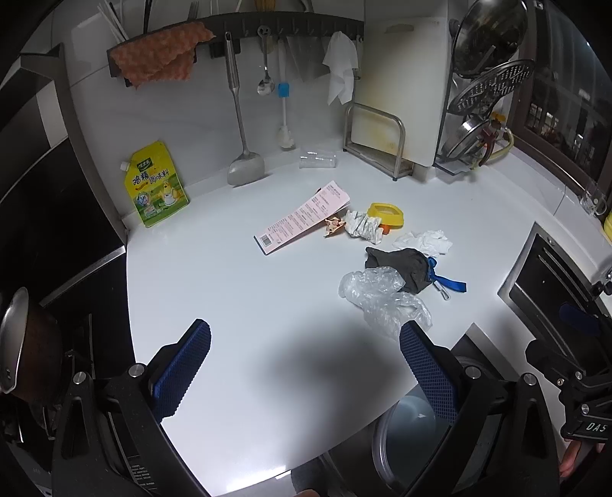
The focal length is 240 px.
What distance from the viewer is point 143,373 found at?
60mm

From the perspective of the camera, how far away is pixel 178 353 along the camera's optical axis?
0.250ft

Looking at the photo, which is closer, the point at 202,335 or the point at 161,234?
the point at 202,335

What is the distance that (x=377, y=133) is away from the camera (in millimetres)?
541

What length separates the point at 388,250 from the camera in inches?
15.70

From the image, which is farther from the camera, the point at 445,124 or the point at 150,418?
the point at 445,124

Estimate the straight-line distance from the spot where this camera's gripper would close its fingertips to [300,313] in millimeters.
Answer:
199

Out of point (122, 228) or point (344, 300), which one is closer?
point (344, 300)

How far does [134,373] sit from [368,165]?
67.8cm

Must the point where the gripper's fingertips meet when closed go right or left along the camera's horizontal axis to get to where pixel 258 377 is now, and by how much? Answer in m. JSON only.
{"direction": "left", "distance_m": 0.059}

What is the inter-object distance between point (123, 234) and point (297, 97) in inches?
21.44

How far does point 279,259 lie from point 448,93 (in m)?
0.51

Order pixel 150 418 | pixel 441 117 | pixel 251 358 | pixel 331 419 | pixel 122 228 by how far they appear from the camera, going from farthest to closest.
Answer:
pixel 122 228
pixel 441 117
pixel 251 358
pixel 331 419
pixel 150 418

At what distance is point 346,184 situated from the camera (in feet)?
1.80

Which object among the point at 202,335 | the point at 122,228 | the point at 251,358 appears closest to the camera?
the point at 202,335

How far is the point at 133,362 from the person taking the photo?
258mm

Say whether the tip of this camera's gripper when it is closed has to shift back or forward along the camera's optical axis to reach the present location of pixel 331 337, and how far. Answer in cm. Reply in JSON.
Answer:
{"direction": "forward", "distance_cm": 16.7}

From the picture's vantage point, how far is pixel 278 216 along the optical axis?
18.45 inches

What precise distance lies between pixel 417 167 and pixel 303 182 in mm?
319

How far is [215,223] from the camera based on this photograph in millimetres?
462

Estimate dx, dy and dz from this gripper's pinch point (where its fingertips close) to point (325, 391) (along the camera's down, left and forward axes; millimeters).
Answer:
(130, -24, 119)

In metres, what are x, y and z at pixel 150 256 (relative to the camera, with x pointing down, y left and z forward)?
(0.002, 0.318, 0.405)

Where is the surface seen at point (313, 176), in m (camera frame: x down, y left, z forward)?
(-0.202, -0.021, 0.577)

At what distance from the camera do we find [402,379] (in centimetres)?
25.2

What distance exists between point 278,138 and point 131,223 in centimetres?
43.9

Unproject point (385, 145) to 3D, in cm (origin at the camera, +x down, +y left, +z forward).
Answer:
(-28.5, -20.6, 53.5)

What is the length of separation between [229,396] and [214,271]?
0.681ft
